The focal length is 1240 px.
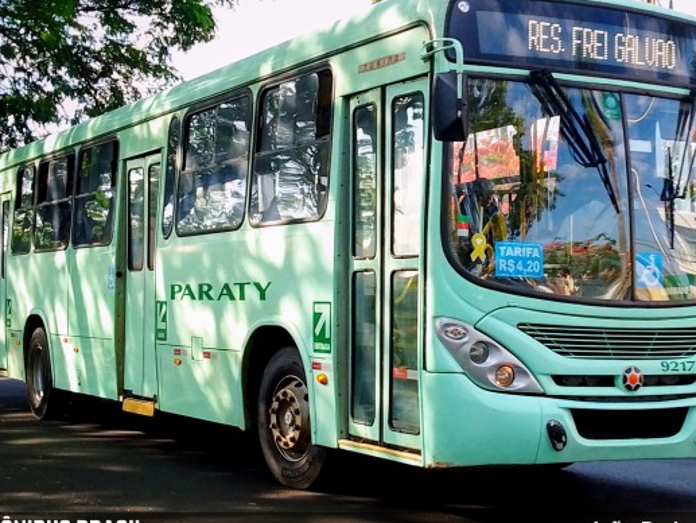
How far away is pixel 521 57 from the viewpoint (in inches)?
303

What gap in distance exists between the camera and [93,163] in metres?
13.8

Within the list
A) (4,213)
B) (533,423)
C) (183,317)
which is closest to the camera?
(533,423)

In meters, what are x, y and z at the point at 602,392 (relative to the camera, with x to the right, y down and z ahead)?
(1.56, 0.80, 7.57)

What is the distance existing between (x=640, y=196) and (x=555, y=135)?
0.69 metres

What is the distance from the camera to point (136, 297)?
12176 millimetres

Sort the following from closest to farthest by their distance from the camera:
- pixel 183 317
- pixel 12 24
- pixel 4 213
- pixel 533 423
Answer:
pixel 533 423
pixel 183 317
pixel 4 213
pixel 12 24

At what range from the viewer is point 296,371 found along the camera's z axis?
9107 mm

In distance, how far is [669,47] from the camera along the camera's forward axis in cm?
822

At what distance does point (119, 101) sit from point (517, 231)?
19.7 m

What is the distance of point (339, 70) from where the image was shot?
28.6 feet

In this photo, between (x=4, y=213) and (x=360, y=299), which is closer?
(x=360, y=299)

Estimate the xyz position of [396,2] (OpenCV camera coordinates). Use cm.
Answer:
(32, -171, 817)

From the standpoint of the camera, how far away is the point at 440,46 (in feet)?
24.8

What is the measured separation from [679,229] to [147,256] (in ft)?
18.9

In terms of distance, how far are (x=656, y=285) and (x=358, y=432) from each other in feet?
7.10

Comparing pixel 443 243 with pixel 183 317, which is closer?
pixel 443 243

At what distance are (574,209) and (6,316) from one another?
10.8 meters

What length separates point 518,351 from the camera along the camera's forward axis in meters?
7.40

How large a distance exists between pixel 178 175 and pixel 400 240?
12.8ft

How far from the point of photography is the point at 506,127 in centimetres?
762

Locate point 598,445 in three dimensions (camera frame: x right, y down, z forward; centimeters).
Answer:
(152, 111, 751)

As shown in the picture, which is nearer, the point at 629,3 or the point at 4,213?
the point at 629,3
